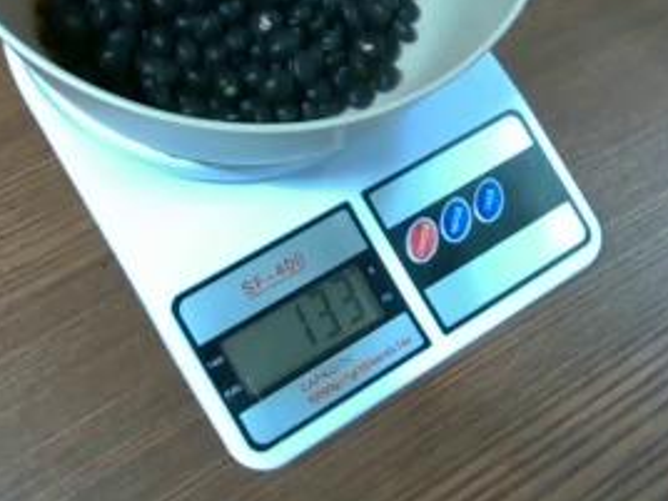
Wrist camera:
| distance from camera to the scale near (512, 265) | 28.0 cm |
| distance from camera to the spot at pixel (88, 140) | 26.7 cm |
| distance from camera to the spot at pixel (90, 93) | 18.0 cm |
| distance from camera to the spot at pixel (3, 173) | 27.8 cm |
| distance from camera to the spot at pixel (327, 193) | 27.0 cm |
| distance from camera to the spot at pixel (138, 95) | 23.9 cm |
